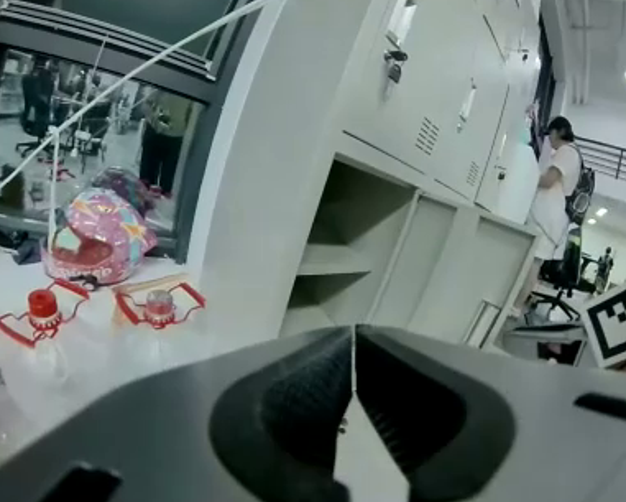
Operator: What's the distance to the surface at (428, 127) from the camera position? Give it in millimeters.
Robot: Maybe 409 millimeters.
Operator: What's the distance to the surface at (289, 303) from the camera position? Give it in millimeters.
Robot: Maybe 732 millimeters.
Operator: What's the distance to the surface at (211, 316) from the camera position? Give it in millimeters.
Robot: Maybe 633 millimeters.
Operator: What's the distance to the surface at (184, 199) from the camera position? Give it in millimeters.
Robot: Maybe 890 millimeters.
